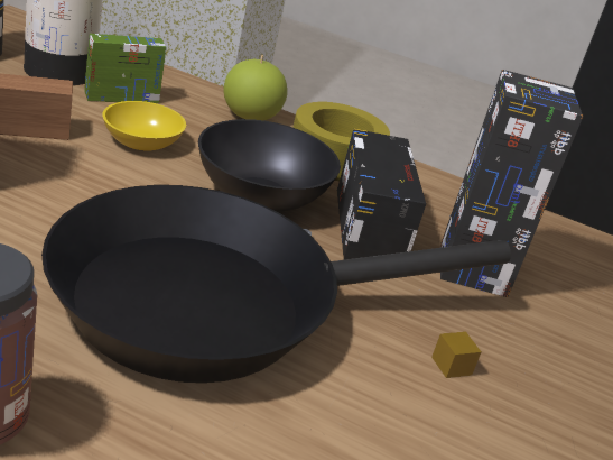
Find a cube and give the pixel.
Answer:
(456, 355)

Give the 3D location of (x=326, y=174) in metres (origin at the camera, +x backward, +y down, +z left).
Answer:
(-0.877, -0.060, -0.022)

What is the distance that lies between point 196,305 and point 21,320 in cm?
21.8

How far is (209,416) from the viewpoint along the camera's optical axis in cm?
59.3

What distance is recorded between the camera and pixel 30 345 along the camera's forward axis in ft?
1.68

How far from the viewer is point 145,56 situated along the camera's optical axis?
0.97 metres

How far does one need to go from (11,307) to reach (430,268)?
37.7 centimetres

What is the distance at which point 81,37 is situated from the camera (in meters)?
0.98

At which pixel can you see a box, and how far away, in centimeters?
(124, 69), 97.3 centimeters

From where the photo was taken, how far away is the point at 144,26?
2.38m

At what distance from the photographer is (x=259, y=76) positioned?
98.5cm

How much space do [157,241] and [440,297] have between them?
0.896 feet

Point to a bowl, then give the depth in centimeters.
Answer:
(144,125), 94.3 centimeters

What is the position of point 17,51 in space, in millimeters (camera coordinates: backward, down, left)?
(-1060, -233, 377)

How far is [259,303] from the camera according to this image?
71.1cm

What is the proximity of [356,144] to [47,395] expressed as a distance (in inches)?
16.25

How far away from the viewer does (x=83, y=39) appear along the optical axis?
0.98 m
